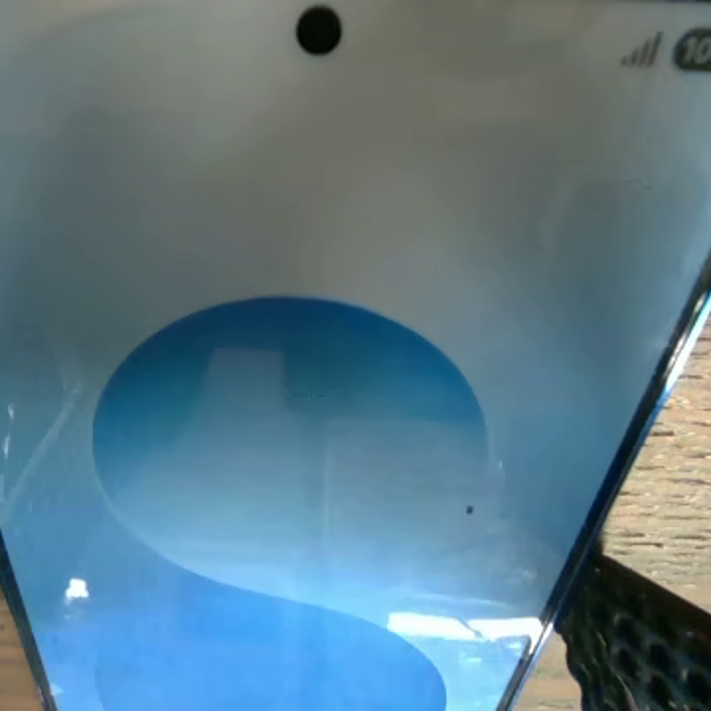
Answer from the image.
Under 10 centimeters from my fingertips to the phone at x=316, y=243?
Yes
